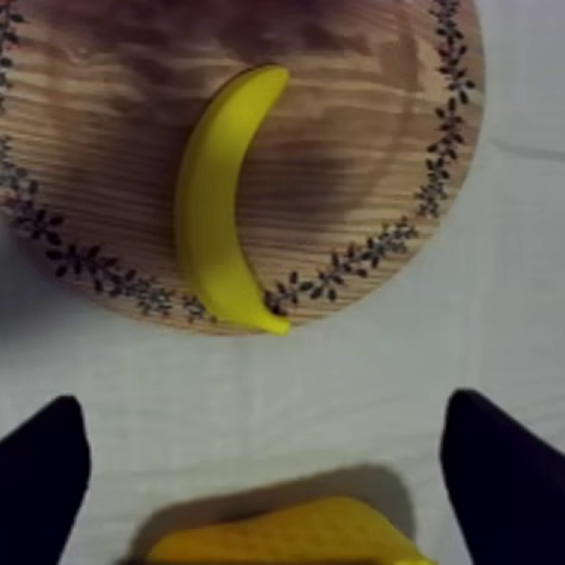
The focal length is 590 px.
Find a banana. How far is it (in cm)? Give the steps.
Position in the image: (211, 254)
Edge pixels: (231, 82), (232, 322)
Span in the image = sqrt((232 - 231)^2 + (322 - 82)^2) = 240 px
True span: about 12.5 cm
Depth = focal length * true span / span in the image = 590 * 12.5 / 240 = 30.7 cm
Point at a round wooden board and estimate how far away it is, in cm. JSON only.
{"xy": [95, 72], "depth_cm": 28.2}
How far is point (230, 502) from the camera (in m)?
0.381
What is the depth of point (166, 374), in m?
0.341
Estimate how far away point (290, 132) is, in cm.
31.9
